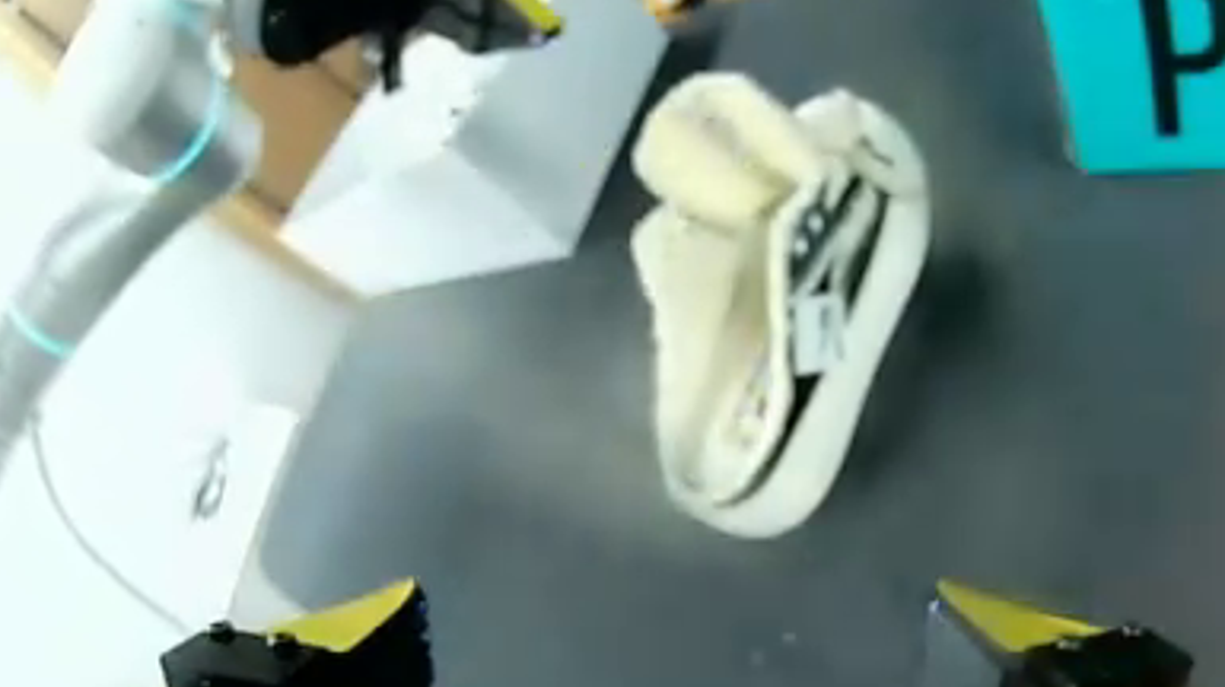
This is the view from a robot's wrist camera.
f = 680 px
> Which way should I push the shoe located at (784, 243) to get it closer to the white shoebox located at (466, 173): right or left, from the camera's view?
left
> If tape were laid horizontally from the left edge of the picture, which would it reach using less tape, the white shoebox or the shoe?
the white shoebox
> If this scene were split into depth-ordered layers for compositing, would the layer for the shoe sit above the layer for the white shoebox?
yes
